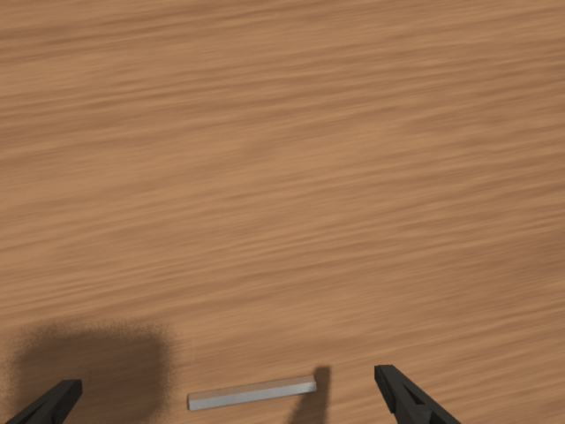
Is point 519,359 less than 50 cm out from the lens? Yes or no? Yes.
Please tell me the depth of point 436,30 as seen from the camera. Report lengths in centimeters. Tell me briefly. The camera is separated from point 436,30 by 21.3 cm.
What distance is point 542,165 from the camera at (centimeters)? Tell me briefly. The camera sees point 542,165 at a depth of 21.6 cm.
